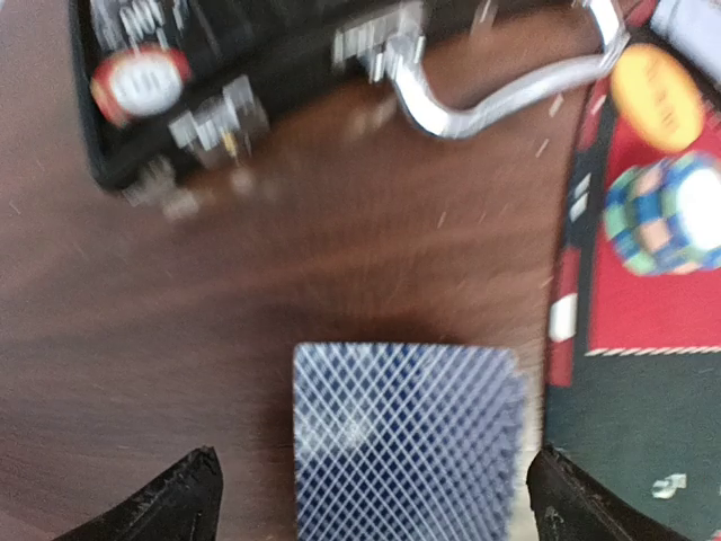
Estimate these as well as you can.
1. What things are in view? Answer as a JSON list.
["black case with metal latches and handle", "dark block with a diagonal grid pattern", "red and dark green item with a checkered border", "yellow-orange oval piece", "blue and white checkered round object", "brown wood-look surface", "two black gripper fingers"]
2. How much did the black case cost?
Can't tell from the photo.
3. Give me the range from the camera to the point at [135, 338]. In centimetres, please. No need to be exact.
It's 12 cm away.
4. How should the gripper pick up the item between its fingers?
Grip its left and right sides gently.
